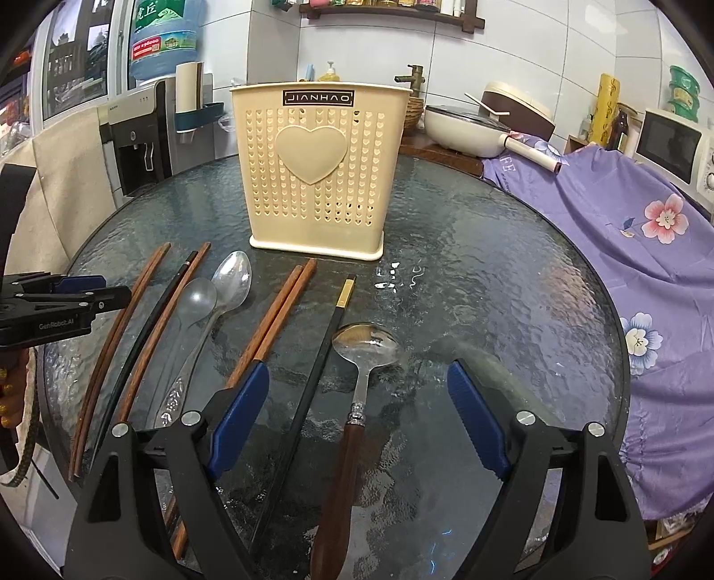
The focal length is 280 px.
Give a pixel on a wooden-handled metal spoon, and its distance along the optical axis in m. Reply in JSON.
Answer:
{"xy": [366, 344], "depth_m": 0.170}

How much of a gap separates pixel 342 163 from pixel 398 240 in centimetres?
11.9

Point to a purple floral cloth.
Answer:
(625,232)

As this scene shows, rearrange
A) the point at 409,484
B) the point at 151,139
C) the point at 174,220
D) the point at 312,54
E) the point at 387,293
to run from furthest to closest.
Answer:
the point at 312,54
the point at 151,139
the point at 174,220
the point at 387,293
the point at 409,484

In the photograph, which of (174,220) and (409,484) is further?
(174,220)

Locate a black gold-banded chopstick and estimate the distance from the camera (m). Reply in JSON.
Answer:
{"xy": [326, 343], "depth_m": 0.182}

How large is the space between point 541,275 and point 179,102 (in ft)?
3.196

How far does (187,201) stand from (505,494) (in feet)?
1.493

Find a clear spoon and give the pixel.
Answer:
[197,299]

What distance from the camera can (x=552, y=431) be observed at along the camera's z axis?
0.057 metres

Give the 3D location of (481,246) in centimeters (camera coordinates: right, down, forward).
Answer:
(14.8, -4.9, 30.2)

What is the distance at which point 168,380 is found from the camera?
14.1cm

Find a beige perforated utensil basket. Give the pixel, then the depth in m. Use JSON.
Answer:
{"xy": [317, 179], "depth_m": 0.207}

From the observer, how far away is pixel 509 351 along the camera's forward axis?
186 mm

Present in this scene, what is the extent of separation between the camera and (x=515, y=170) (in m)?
0.641

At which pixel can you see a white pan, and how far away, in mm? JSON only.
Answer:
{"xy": [464, 130], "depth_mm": 632}

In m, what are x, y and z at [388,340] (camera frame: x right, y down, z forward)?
(0.020, 0.034, 0.177)

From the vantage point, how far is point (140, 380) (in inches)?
5.32

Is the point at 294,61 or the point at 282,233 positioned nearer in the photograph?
the point at 282,233

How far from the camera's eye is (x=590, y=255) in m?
0.492

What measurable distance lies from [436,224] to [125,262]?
0.381 metres

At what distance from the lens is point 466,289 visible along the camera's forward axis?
23.9 cm

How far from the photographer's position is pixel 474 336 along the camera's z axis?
0.648ft
